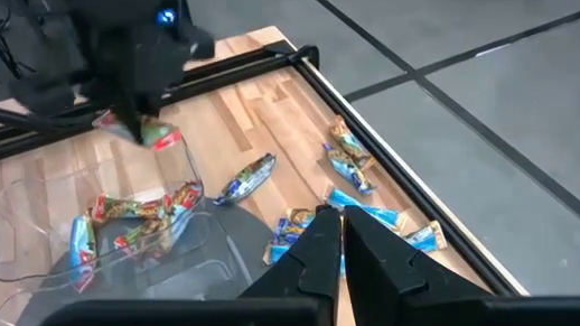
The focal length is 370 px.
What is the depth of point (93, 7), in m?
0.252
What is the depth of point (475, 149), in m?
1.836
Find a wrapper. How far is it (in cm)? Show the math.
Position in the image: (252, 176)
Endpoints: (221, 204), (275, 155)
Span in the image = sqrt((275 - 221)^2 + (204 - 155)^2) = 73 px
Actual span ≈ 12.5 cm
Depth = focal length * actual span / span in the image = 370 * 12.5 / 73 = 63.4 cm
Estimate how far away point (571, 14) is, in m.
2.769
